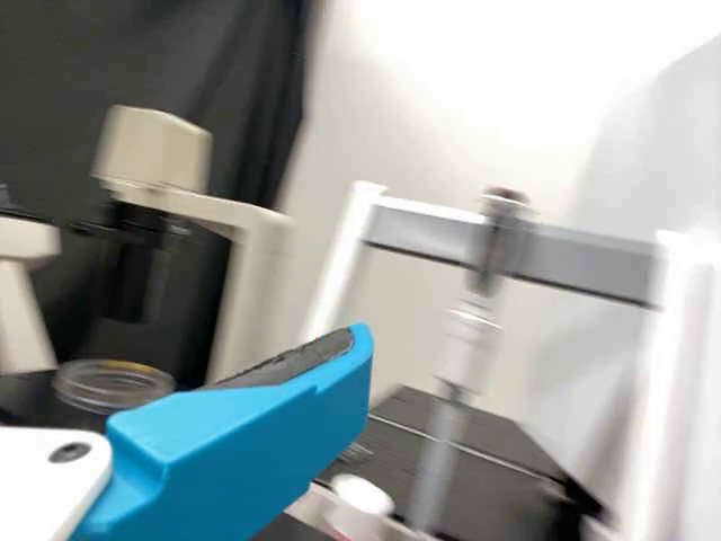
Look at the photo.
<question>Identify the one closer to the camera: the point at [681, 307] or the point at [558, 480].</question>
<answer>the point at [681, 307]</answer>
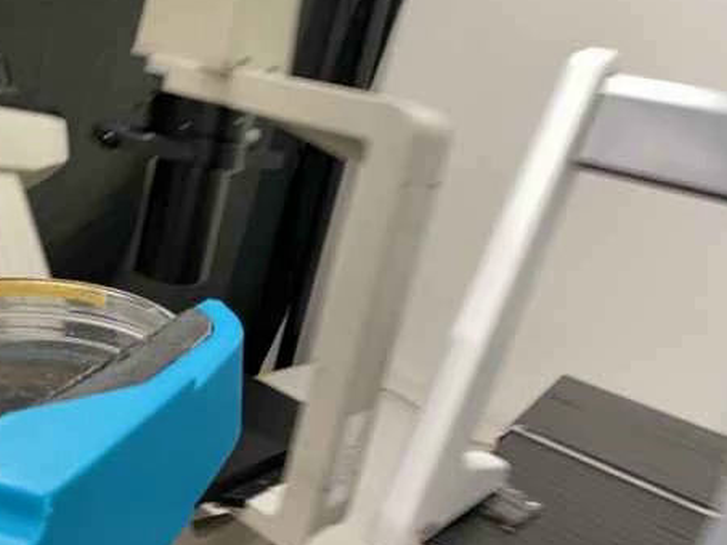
<question>Identify the one closer to the camera: the point at [333, 101] or the point at [146, 236].</question>
<answer>the point at [333, 101]</answer>
